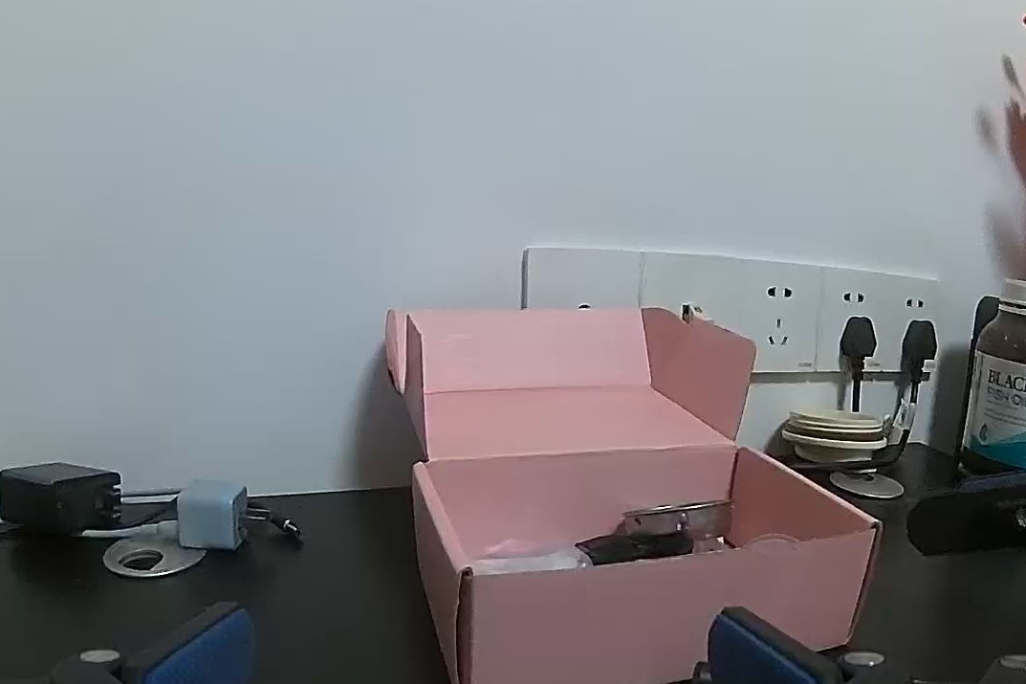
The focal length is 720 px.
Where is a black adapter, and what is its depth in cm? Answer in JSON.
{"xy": [59, 496], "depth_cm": 35.3}
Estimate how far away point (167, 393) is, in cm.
45.0
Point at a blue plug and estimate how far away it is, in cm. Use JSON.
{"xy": [212, 517], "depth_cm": 36.0}
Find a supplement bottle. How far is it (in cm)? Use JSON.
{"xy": [1025, 385], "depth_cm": 40.4}
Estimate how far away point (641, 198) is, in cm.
49.7
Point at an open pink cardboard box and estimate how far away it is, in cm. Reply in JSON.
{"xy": [657, 618], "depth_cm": 24.9}
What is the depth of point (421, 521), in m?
0.321
